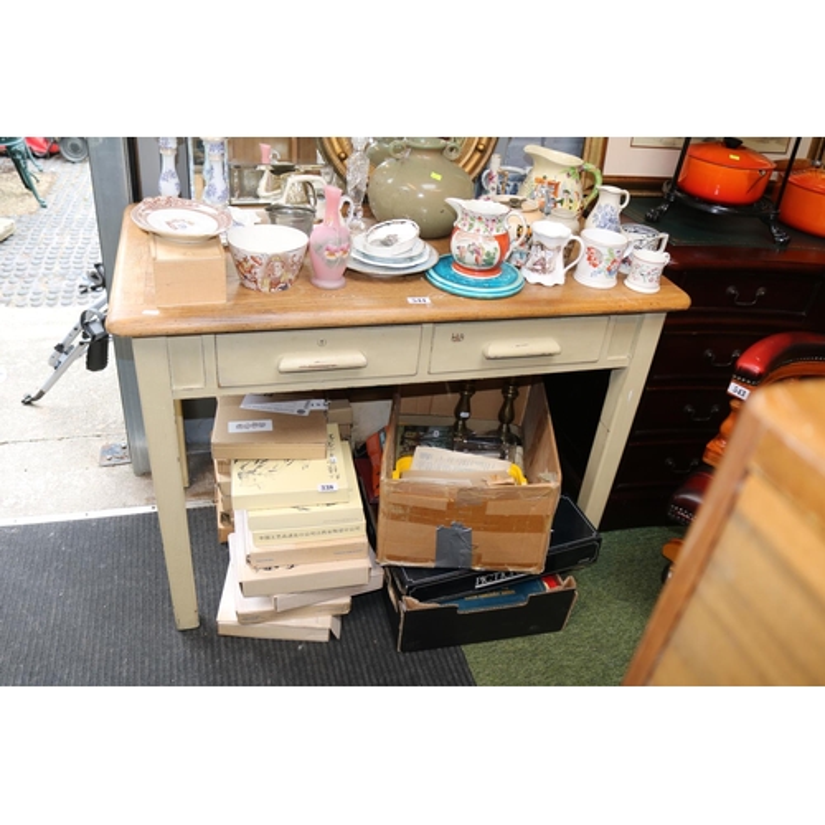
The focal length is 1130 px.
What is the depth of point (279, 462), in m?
2.29
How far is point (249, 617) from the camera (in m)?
2.31
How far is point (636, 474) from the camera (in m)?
2.63
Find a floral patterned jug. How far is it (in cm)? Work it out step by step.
Pixel: (330, 243)
Edge pixels: (327, 287), (335, 187)
Apparent size = sqrt((335 - 327)**2 + (287 - 187)**2) = 100 px
Real size ~ 18.3 cm
Depth = focal length * real size / apparent size = 1130 * 18.3 / 100 = 206.8 cm
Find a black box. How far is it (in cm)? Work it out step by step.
Pixel: (466, 581)
Edge pixels: (400, 593), (598, 533)
Apparent size = sqrt((598 - 400)**2 + (593 - 533)**2) = 207 px
Real size ~ 42.9 cm
Depth = focal length * real size / apparent size = 1130 * 42.9 / 207 = 234.2 cm
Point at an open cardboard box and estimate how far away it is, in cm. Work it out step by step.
Pixel: (471, 507)
Edge pixels: (429, 566), (530, 378)
Apparent size = sqrt((530 - 429)**2 + (566 - 378)**2) = 213 px
Real size ~ 42.4 cm
Depth = focal length * real size / apparent size = 1130 * 42.4 / 213 = 224.9 cm
